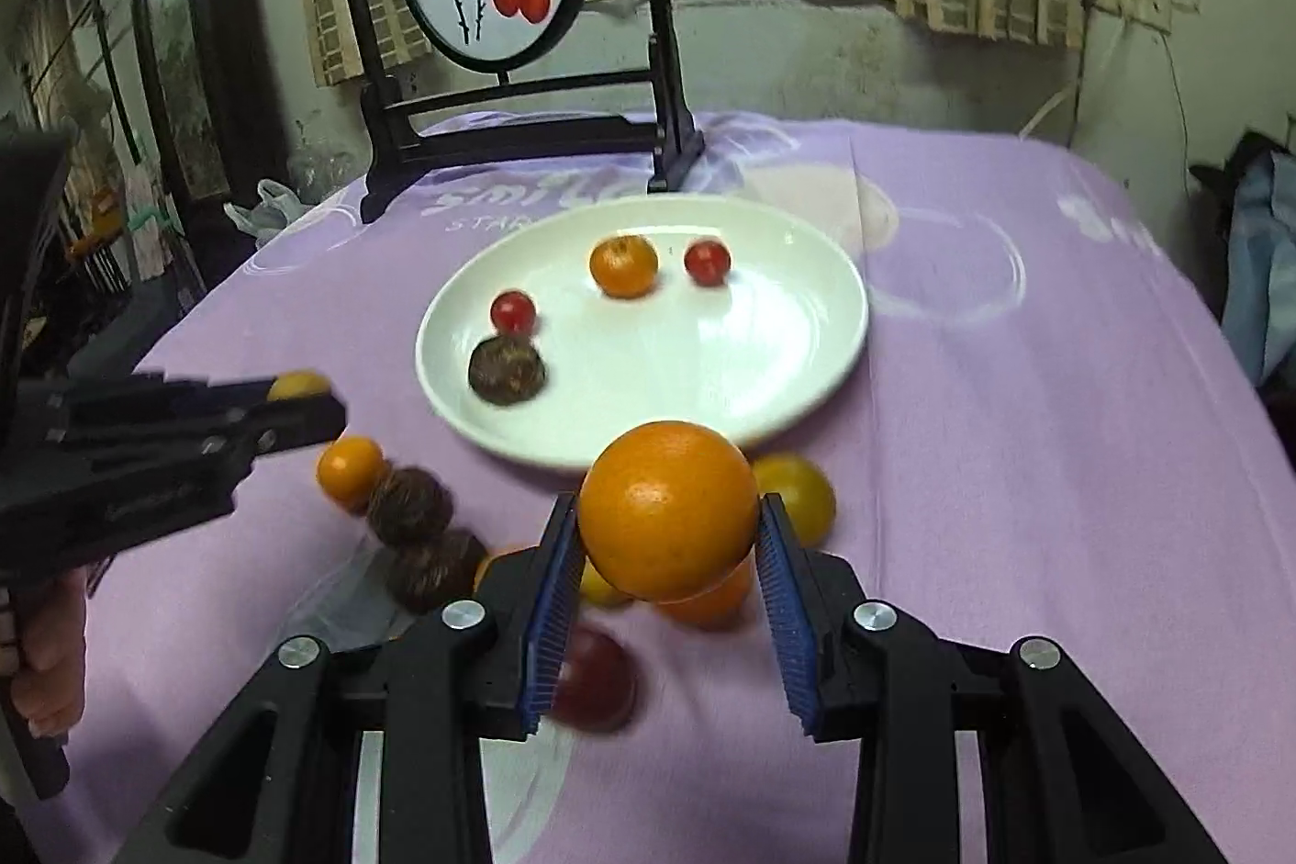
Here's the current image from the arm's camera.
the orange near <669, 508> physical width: 35 millimetres.
